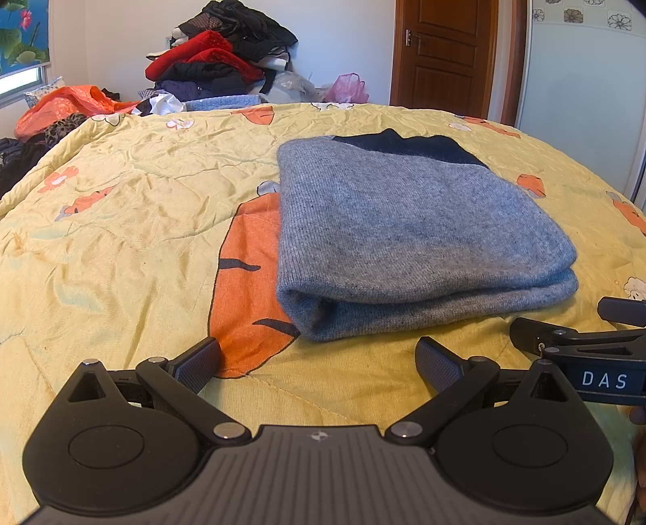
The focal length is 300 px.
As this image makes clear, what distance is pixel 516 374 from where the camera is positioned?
0.080 m

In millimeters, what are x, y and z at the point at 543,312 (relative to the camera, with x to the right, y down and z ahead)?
(144, 28, 153)

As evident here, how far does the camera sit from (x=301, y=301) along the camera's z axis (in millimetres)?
135

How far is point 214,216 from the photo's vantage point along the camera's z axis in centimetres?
23.9

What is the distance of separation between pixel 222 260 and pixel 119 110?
87.6 cm

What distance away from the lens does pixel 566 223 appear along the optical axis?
0.811 ft

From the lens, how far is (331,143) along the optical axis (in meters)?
0.255

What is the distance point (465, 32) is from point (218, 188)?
2.535 m

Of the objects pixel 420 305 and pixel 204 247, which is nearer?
pixel 420 305

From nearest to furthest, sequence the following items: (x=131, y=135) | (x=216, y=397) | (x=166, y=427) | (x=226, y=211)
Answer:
(x=166, y=427) → (x=216, y=397) → (x=226, y=211) → (x=131, y=135)

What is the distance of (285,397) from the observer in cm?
12.4

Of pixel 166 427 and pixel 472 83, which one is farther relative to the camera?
pixel 472 83

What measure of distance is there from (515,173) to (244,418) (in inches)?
17.49

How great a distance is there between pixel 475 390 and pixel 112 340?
0.172 meters

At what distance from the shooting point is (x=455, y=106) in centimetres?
202.8

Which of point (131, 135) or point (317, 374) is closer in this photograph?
point (317, 374)

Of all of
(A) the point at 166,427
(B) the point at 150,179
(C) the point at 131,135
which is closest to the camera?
(A) the point at 166,427

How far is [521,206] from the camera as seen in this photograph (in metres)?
0.182

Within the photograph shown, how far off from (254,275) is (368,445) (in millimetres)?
140

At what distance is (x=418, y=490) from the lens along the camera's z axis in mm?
41

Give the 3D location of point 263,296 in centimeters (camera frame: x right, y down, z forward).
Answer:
(-3.1, 1.6, 16.9)

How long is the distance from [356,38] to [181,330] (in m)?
2.371

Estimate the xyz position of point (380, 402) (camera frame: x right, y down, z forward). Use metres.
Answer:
(0.027, 0.059, 0.122)
